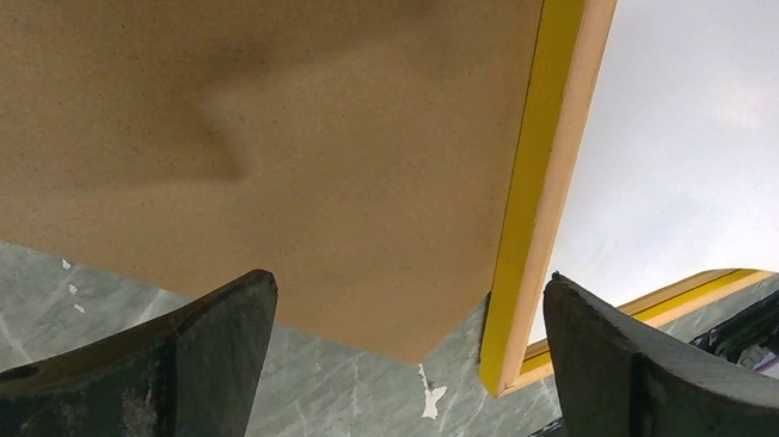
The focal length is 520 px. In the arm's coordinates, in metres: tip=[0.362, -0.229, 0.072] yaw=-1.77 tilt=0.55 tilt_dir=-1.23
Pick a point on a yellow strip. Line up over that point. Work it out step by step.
Yellow strip: at (557, 43)
Going straight down, the gripper lands at: (339, 186)
Gap right in the image ≈ 0.079 m
Gap up in the image ≈ 0.047 m
Image right, in the arm's axes = (cos(yaw), sin(yaw)) = (cos(-1.77), sin(-1.77)) = (-0.198, -0.980)
Image up, in the arm's axes = (-sin(yaw), cos(yaw)) = (0.980, -0.198)
Move = gap right * image right + gap up * image up = 0.079 * (-0.198, -0.980) + 0.047 * (0.980, -0.198) = (0.030, -0.087) m
Goal = tip + move = (0.362, -0.229) + (0.030, -0.087) = (0.392, -0.316) m
Distance to move = sqrt(0.030^2 + (-0.087)^2) = 0.092 m
Lined up before moving (within 0.02 m)? 0.092 >= 0.02, so no
